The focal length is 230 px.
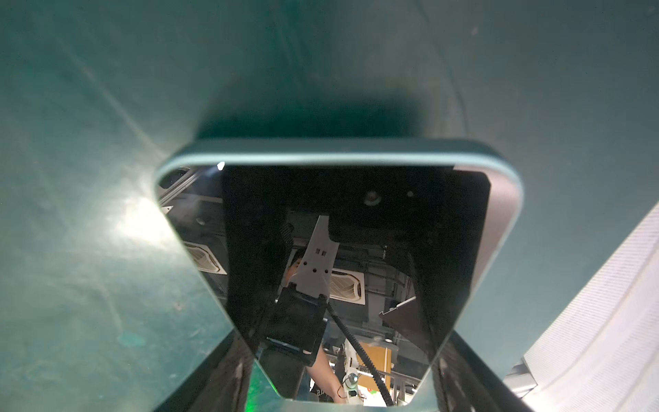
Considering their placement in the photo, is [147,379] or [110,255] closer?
[110,255]

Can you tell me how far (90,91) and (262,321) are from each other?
0.068m

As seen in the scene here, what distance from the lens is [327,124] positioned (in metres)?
0.053

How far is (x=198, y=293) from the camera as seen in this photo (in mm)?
78

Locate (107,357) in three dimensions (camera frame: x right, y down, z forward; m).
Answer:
(-0.092, 0.058, 0.090)

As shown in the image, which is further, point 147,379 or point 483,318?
point 483,318

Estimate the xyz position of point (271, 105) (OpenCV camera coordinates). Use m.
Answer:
(-0.015, -0.018, 0.049)

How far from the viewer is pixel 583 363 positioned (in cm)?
18.7

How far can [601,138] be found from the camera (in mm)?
68

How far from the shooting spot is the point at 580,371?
19.2 centimetres

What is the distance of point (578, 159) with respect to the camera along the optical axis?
7.1 cm

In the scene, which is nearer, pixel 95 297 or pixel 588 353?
pixel 95 297

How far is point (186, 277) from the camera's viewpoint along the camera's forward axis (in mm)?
73

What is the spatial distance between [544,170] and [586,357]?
0.215m

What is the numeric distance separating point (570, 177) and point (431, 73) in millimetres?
63

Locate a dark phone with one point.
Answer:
(321,232)

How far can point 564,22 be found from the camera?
49 mm

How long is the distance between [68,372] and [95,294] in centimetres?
5.3
